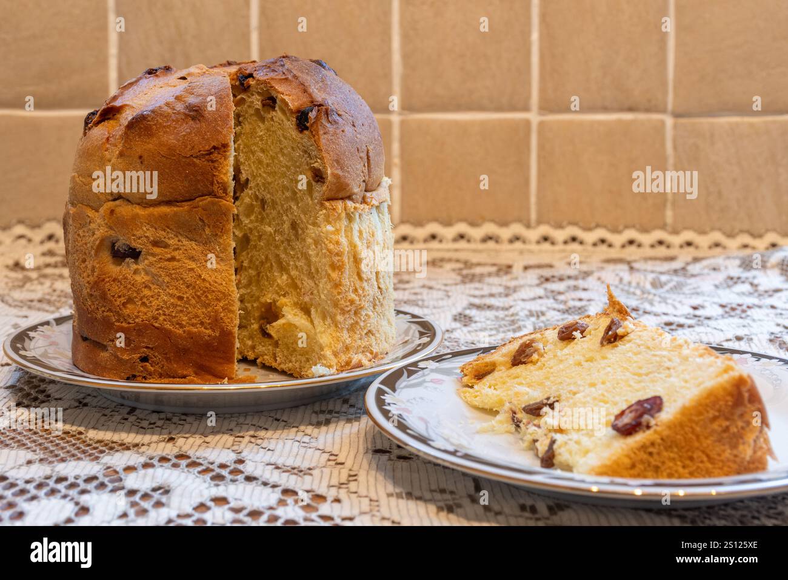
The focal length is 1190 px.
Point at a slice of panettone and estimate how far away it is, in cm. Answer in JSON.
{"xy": [622, 399], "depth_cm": 48.6}
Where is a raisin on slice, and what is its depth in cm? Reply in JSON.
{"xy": [637, 415], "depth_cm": 46.5}
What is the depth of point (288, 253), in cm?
64.2
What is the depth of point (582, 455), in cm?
46.3
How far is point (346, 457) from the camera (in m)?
0.520
